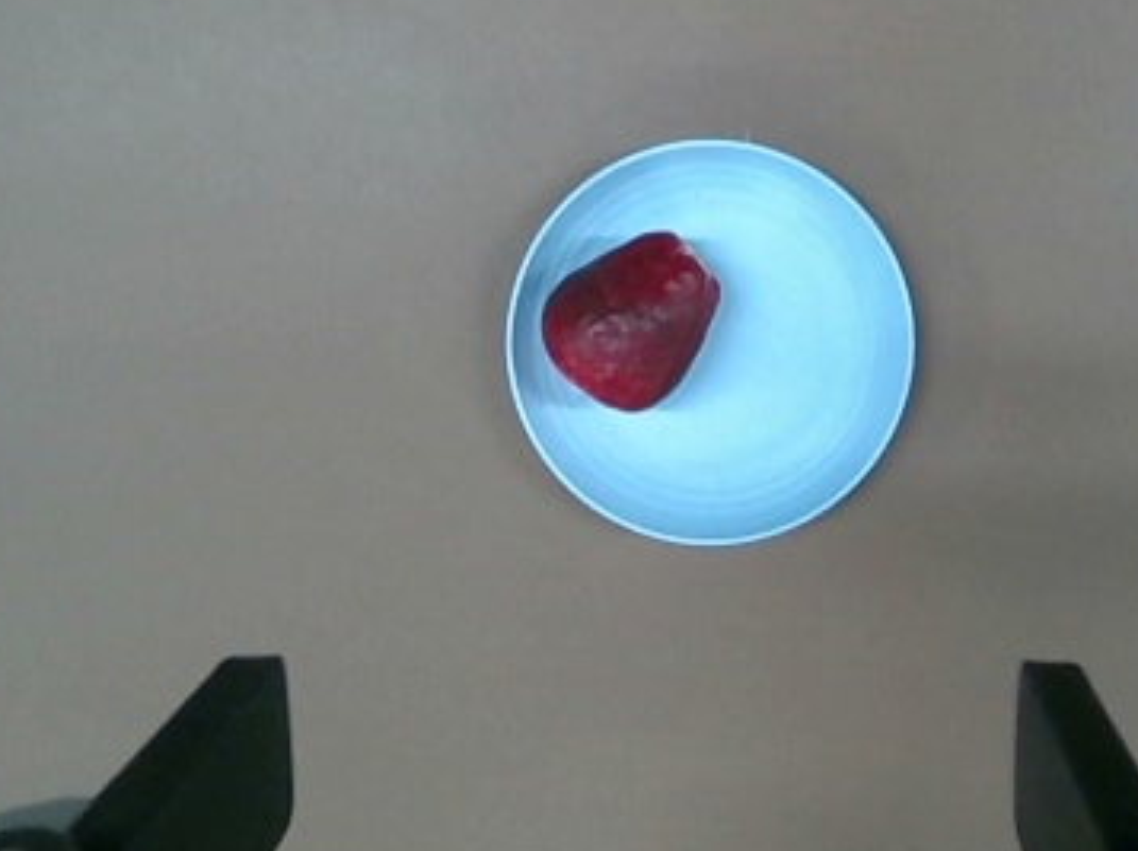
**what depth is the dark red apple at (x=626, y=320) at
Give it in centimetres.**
54.3 cm

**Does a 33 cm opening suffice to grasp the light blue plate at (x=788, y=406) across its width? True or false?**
true

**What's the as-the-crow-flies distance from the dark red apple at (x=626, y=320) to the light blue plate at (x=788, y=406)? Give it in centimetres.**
11.6 cm

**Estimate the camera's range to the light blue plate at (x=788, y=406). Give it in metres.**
0.618 m

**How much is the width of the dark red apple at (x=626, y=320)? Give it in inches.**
3.1 in

